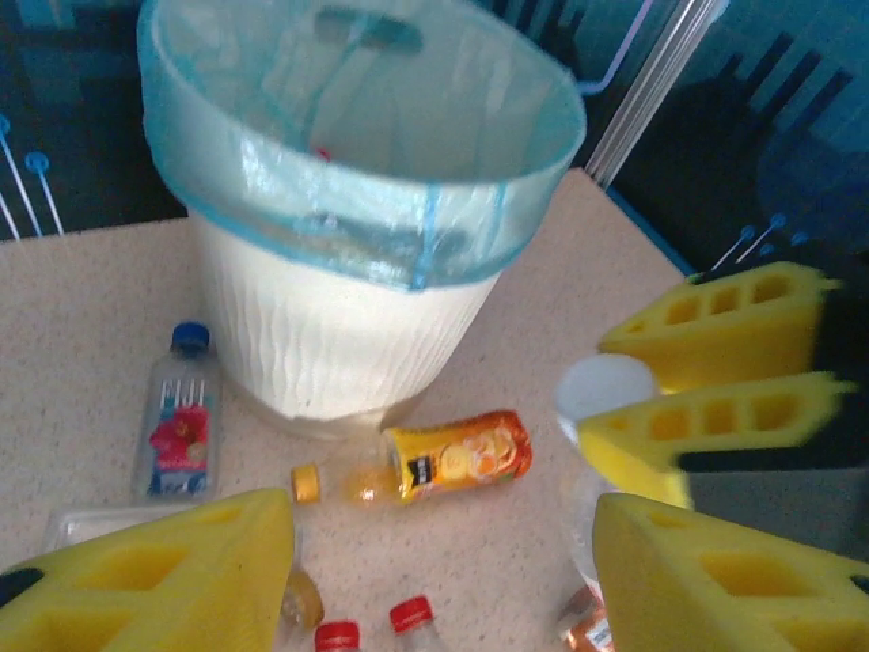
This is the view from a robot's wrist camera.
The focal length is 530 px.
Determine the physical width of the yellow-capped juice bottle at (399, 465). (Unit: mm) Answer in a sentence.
It's about 55 mm across.
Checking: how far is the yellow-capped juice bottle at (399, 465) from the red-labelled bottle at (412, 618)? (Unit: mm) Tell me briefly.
About 107 mm.
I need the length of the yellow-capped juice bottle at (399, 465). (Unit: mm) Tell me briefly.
around 202 mm
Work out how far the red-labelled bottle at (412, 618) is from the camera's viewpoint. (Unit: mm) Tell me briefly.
365 mm.
